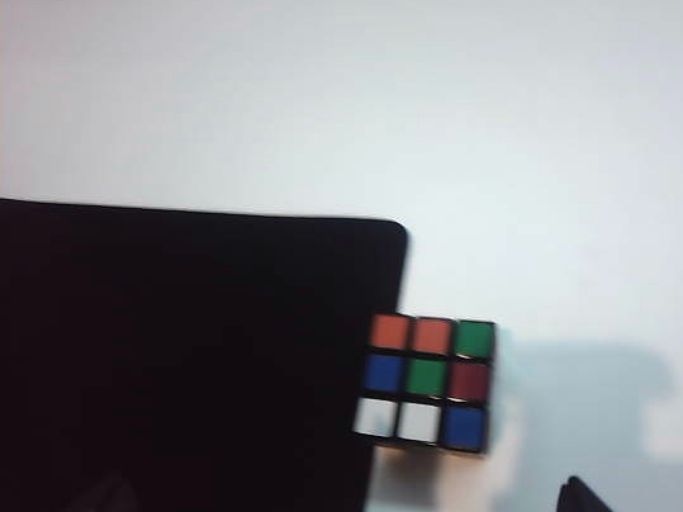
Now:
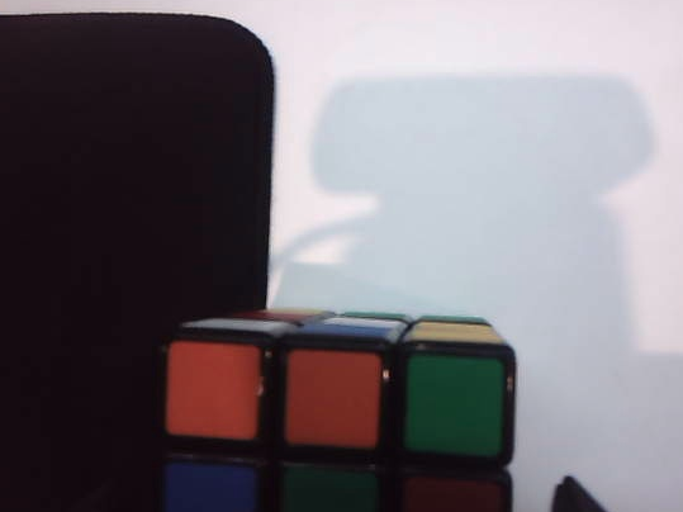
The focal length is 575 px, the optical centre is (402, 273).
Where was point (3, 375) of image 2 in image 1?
[279, 363]
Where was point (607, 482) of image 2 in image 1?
[560, 430]
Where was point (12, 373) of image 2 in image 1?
[283, 362]
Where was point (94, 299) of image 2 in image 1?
[326, 331]
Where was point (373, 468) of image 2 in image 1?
[450, 357]
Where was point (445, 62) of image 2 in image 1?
[488, 240]
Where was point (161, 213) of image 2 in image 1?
[360, 295]
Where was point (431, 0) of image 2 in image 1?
[483, 216]
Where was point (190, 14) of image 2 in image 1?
[382, 218]
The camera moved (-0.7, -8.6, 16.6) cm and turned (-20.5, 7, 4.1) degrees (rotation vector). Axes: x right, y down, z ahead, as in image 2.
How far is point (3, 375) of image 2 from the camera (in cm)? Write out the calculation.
Same point in image 1: (279, 363)
Lens distortion: small
Without the rotation = (279, 363) rotated by (20.5, -7, -4.1) degrees = (201, 166)
Shift in y = 166 - 375 = -209 px
Pixels from centre = 166 - 273 = -107 px
Depth = (focal length · move down - pixels from centre · move ahead) / shift = (575 · (-8.6) - (-107) · 16.6) / (-209) = (-4945 - (-1776.2)) / (-209) = -3168.8 / (-209) = 15.2 cm
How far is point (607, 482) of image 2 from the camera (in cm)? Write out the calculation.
Same point in image 1: (560, 430)
Lens distortion: small
Without the rotation = (560, 430) rotated by (20.5, -7, -4.1) degrees = (486, 210)
Shift in y = 210 - 482 = -272 px
Pixels from centre = 210 - 273 = -63 px
Depth = (focal length · move down - pixels from centre · move ahead) / shift = (575 · (-8.6) - (-63) · 16.6) / (-272) = (-4945 - (-1045.8)) / (-272) = -3899.2 / (-272) = 14.3 cm
